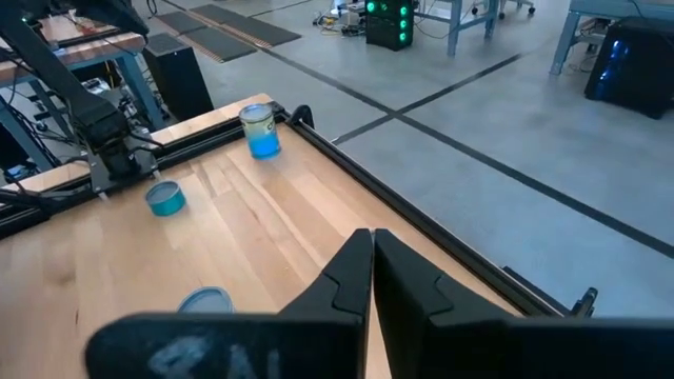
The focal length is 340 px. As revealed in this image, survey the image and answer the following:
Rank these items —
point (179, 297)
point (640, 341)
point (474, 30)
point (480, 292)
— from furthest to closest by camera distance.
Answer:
point (474, 30) > point (179, 297) > point (480, 292) > point (640, 341)

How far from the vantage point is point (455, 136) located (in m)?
2.281

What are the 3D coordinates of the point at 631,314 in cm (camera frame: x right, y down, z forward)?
(111.8, 48.5, 126.5)

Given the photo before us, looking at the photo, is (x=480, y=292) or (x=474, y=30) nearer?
(x=480, y=292)

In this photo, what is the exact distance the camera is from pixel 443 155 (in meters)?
2.128

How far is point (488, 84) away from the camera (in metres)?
2.827

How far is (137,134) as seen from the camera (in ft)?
2.449

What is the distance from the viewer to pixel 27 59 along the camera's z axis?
0.574 metres

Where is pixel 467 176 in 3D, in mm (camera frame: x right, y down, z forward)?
(760, -59, 1959)

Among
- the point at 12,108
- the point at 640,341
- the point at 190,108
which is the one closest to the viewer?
the point at 640,341

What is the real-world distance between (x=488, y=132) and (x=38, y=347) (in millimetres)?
2408

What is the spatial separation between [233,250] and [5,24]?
534 mm

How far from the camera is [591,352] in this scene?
3.3 cm

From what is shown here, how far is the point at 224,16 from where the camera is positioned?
17.343 feet

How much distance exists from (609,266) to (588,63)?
2.266m

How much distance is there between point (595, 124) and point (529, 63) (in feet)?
3.570

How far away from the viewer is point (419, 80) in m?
2.998

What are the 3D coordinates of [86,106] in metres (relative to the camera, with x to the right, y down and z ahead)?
(-0.458, -0.146, 0.614)

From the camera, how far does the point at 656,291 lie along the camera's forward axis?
1.325 m

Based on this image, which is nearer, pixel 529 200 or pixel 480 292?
pixel 480 292

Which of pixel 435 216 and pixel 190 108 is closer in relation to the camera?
pixel 435 216

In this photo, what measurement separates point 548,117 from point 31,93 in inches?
170.66

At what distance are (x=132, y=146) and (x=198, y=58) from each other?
146.75 inches
